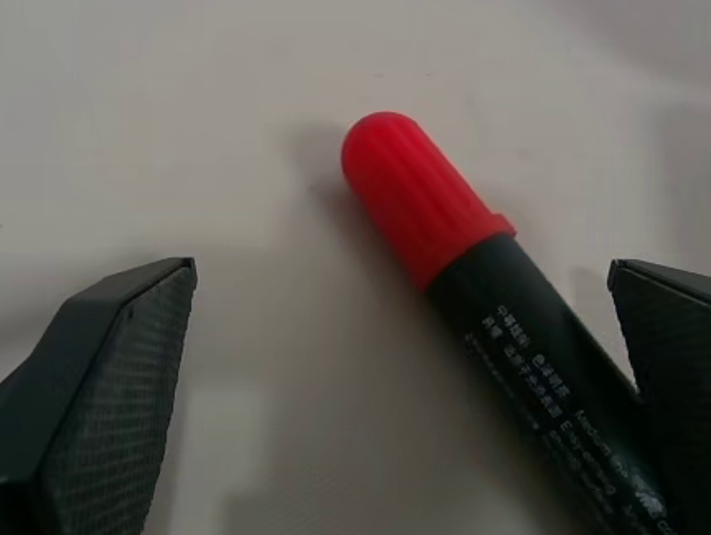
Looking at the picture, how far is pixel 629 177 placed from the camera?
0.135 meters

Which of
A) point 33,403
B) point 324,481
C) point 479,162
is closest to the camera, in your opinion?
point 33,403

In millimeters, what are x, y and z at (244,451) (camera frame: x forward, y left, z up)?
(97, 16, -27)

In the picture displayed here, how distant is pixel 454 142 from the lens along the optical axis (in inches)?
5.20

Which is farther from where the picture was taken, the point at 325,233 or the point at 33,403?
the point at 325,233

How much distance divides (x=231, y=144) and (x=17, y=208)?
38mm

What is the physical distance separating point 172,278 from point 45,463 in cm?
3.5

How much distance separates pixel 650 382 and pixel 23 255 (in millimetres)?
97

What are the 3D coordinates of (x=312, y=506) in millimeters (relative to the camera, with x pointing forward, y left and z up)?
(95, 6, -34)

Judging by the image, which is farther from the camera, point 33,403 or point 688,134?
point 688,134

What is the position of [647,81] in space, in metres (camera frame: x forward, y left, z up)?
(0.152, -0.070, 0.044)

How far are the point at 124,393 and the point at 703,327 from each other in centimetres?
6.7

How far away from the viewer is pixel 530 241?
124mm

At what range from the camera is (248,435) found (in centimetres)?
9.8

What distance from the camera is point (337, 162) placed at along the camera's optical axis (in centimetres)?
12.5

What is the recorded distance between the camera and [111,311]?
74 millimetres

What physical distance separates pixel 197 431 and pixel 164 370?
0.014 m

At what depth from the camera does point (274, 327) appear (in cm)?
10.6

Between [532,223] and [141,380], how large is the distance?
7.9 cm

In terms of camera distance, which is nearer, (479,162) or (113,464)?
(113,464)

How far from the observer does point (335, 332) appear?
0.108m

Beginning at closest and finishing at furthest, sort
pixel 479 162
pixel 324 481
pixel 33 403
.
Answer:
pixel 33 403
pixel 324 481
pixel 479 162

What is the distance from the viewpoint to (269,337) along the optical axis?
105 mm
